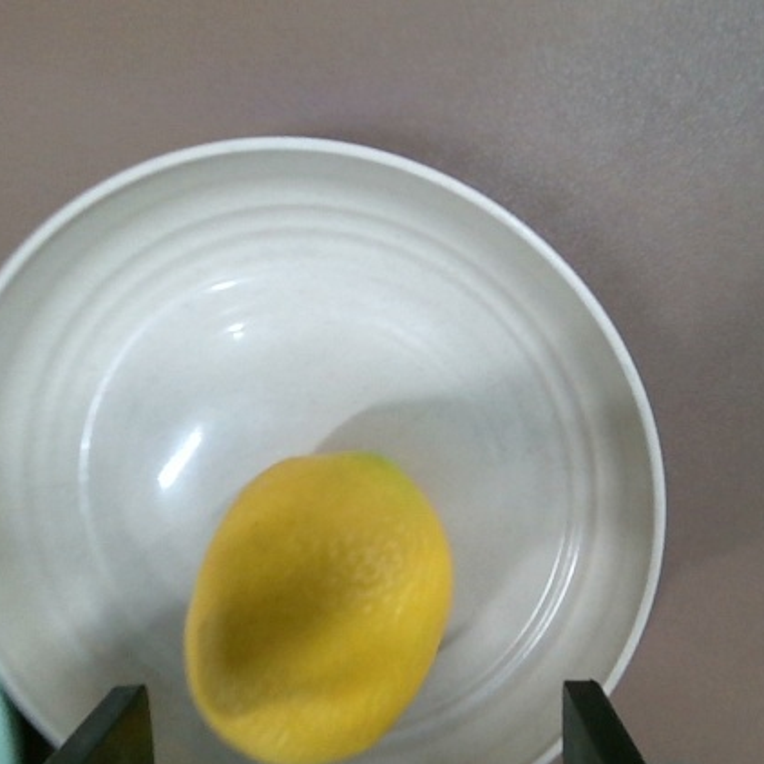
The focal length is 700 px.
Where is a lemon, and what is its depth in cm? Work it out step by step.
Pixel: (317, 616)
Edge pixels: (246, 754), (391, 462)
Size in the image = √((391 - 246)² + (754 - 462)²) = 326 px
Actual size ≈ 7.5 cm
Distance from the camera = focal length × actual size / size in the image = 700 × 7.5 / 326 = 16.1 cm
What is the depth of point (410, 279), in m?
0.19
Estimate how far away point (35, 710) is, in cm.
20.5
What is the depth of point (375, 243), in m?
0.19
